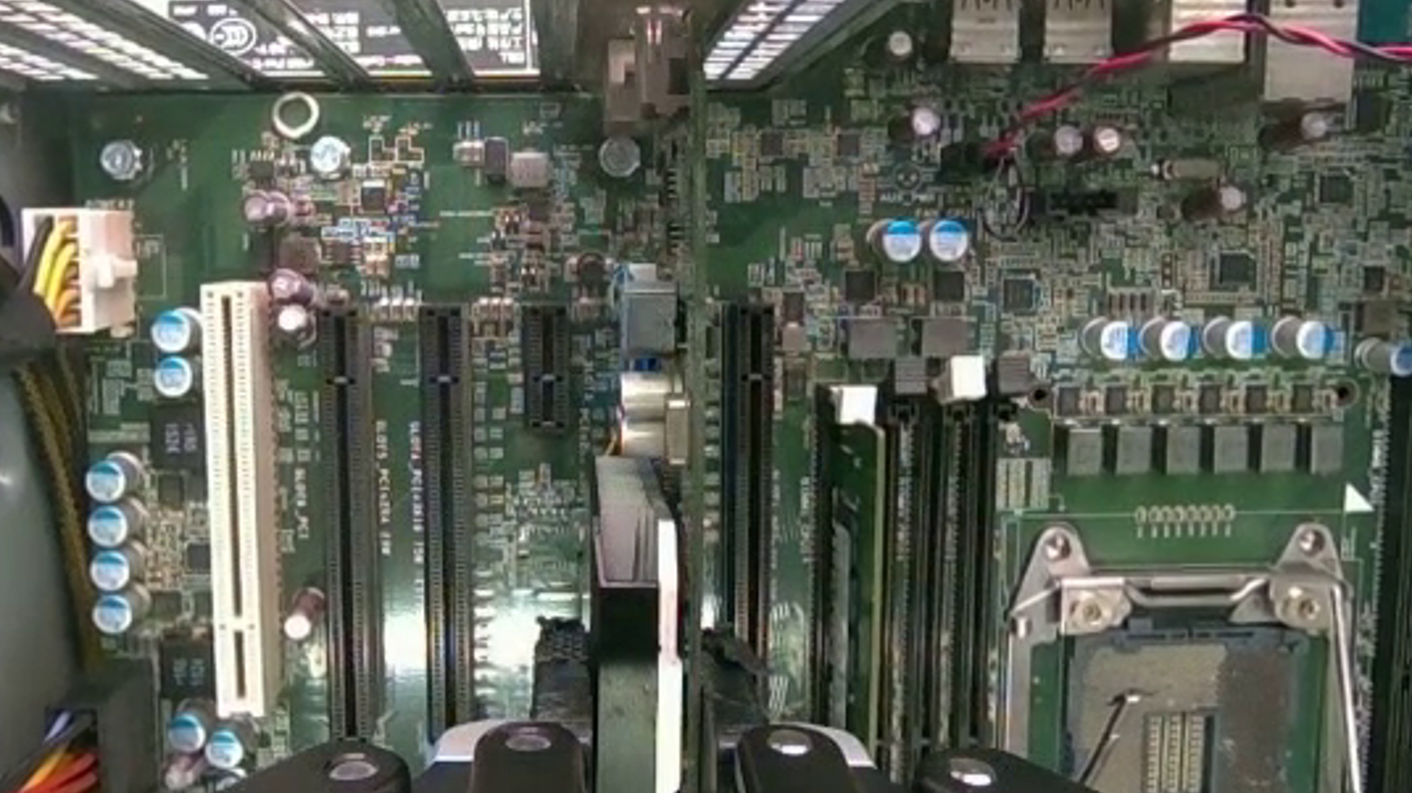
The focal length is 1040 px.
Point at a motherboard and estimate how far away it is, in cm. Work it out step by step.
Position in the image: (1010, 443)
Endpoints: (91, 360), (1387, 471)
Size in pixels = √((1387 - 91)² + (471 - 360)²) = 1301 px
Physical size ≈ 27.5 cm
Depth = focal length · physical size / size in pixels = 1040 · 27.5 / 1301 = 22.0 cm
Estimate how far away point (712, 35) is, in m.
0.153
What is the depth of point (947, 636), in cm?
21.9
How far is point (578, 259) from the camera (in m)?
0.212
